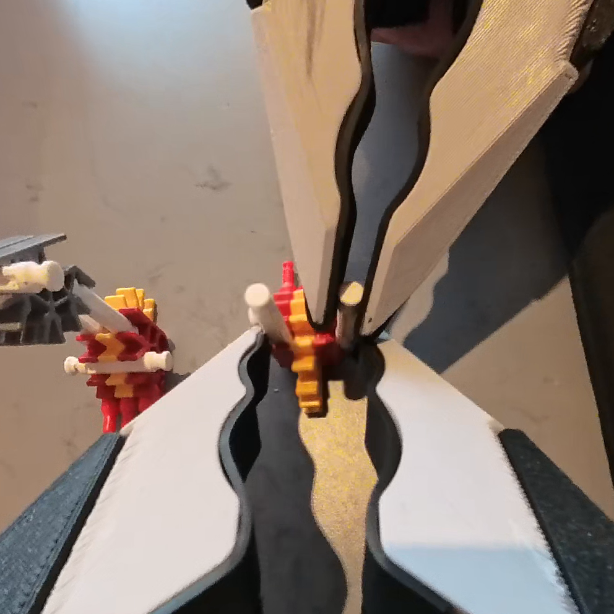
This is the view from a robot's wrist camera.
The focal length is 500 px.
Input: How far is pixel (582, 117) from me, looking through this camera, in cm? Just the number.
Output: 16.4
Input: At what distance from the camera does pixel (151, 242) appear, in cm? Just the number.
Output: 19.0
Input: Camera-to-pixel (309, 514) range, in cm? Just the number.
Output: 14.0
